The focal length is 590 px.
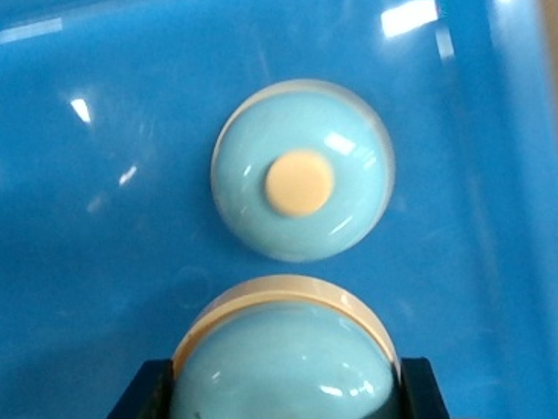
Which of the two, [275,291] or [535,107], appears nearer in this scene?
[275,291]

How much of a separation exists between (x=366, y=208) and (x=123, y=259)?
3.90 inches

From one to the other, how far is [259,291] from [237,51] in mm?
101

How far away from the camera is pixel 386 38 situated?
21.2 cm

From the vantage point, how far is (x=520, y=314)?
0.21 meters

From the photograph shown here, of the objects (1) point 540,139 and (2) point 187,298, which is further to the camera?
(2) point 187,298

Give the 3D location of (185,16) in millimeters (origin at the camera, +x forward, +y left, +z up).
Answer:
(216, 34, 71)

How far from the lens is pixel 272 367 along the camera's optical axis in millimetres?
133

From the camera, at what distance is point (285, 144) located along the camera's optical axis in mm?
184

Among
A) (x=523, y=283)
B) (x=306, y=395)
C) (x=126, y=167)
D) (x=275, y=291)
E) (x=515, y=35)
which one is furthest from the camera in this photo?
(x=126, y=167)

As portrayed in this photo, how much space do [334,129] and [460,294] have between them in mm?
88

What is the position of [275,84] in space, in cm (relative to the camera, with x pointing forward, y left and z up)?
(21.4, 0.1, 4.5)

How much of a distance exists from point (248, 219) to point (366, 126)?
49mm

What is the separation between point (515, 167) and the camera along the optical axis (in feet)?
0.63

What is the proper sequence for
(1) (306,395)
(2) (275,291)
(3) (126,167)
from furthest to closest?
(3) (126,167)
(2) (275,291)
(1) (306,395)

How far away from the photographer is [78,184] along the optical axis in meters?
0.23

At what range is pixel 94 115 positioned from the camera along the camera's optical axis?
0.23 m

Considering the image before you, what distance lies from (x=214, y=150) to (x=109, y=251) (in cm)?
6.4

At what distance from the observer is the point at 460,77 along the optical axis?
0.21 meters

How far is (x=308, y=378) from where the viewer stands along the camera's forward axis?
0.13 metres

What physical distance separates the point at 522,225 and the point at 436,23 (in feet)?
0.26

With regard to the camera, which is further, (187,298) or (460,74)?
(187,298)

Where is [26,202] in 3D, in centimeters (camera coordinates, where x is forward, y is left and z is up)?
(23.3, 9.6, 0.3)
